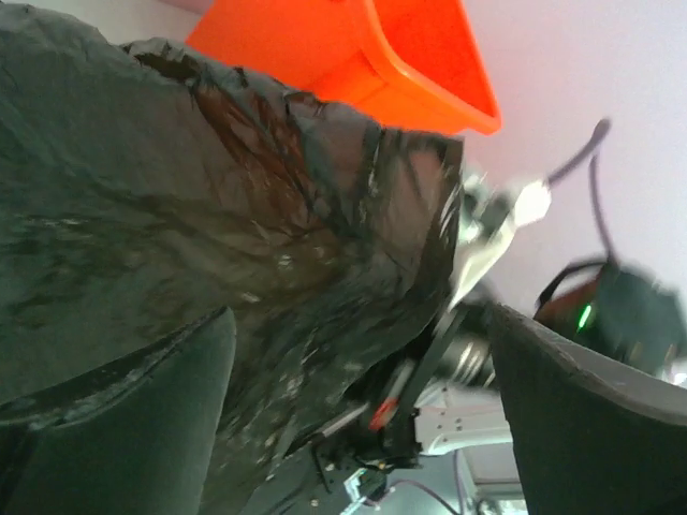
What's the z-distance of the spot at (564, 145) from the camera in centimetres? Leave out the unit.
Answer: 78.2
Find the depth of the spot at (522, 142). I need it in centimetres. Leave out the unit.
Answer: 82.5
What's the range from the camera to the spot at (297, 60) in centimetres? Leave out the unit.
Answer: 50.9
How far is the spot at (378, 75) from where the picture was taken in centimetres? Leave out the unit.
Answer: 45.4
